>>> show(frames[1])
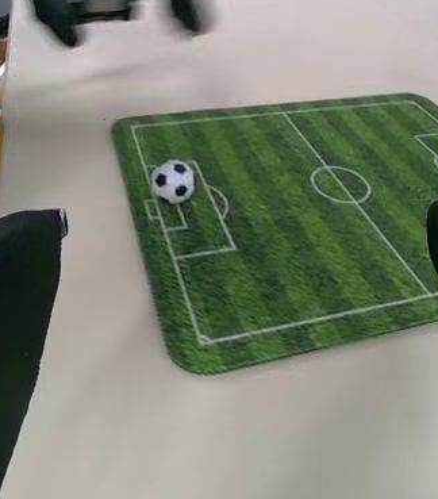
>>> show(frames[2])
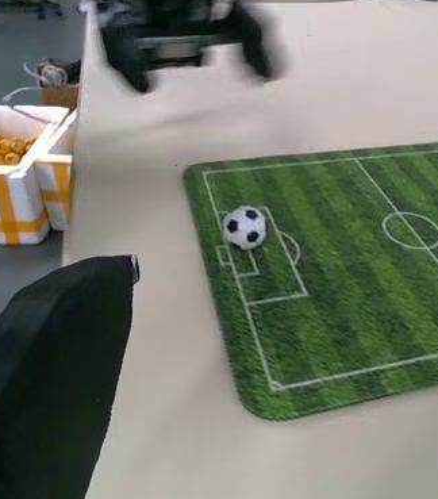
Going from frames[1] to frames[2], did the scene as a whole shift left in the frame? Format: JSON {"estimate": "no"}
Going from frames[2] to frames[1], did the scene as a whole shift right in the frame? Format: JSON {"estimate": "no"}
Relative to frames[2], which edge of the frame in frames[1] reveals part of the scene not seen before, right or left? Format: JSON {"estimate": "right"}
